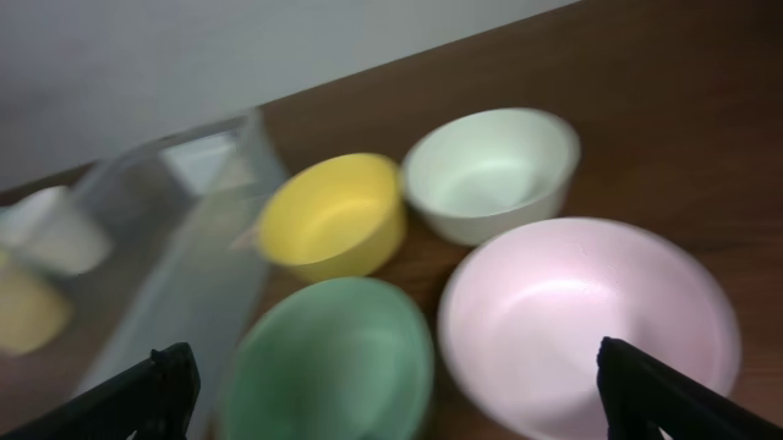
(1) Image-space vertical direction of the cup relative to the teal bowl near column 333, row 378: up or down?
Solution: Up
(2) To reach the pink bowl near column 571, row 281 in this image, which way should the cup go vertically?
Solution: Down
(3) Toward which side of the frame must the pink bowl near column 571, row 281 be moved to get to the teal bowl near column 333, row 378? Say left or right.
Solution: Left
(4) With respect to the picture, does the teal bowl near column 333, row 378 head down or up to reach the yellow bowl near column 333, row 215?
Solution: Up
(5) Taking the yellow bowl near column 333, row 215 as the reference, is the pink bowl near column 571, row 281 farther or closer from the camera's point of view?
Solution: Closer
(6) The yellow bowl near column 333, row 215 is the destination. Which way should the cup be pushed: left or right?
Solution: Left
